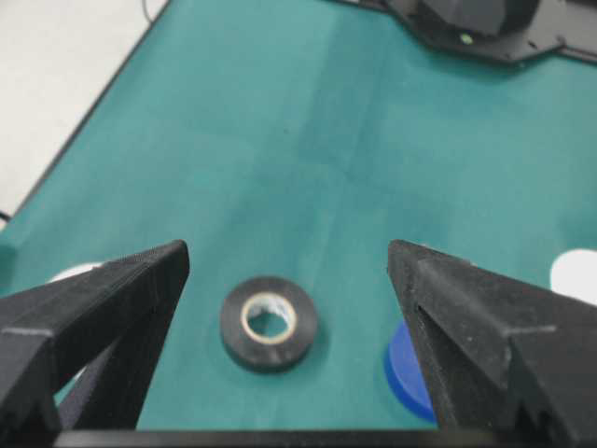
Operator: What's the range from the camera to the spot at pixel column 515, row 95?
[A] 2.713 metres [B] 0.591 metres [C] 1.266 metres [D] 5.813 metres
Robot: [B] 0.591 metres
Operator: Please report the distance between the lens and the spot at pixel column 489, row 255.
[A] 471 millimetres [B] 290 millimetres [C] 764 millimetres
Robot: [A] 471 millimetres
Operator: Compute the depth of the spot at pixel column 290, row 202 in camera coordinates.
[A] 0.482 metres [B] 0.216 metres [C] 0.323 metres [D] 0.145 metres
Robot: [A] 0.482 metres
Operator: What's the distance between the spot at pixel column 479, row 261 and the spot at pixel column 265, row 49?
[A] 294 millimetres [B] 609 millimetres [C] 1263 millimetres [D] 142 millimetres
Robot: [A] 294 millimetres
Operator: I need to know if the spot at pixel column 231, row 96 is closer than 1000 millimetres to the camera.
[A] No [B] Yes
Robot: [B] Yes
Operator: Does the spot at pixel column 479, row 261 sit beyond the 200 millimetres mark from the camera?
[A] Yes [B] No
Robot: [A] Yes
